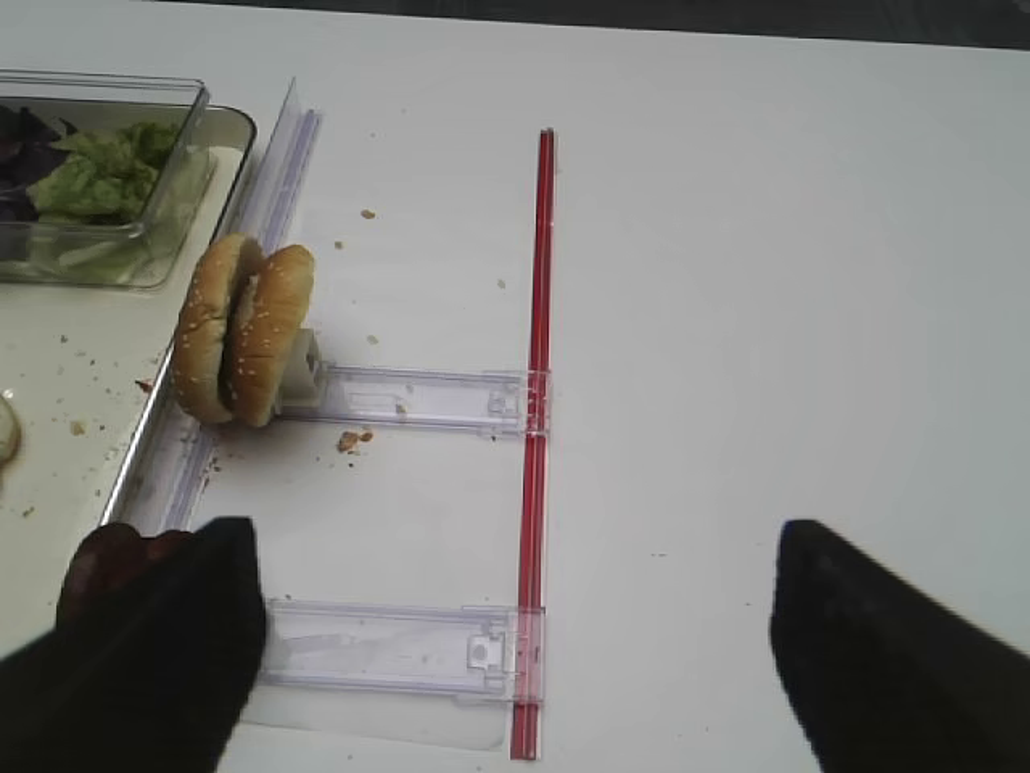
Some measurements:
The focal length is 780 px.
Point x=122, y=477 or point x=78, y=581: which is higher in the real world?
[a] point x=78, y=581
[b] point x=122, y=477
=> a
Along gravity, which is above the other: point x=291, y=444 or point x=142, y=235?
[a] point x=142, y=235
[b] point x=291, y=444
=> a
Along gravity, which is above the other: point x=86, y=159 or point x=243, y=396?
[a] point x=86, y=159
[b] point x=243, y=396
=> b
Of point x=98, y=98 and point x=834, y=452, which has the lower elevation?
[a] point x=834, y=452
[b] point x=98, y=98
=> a
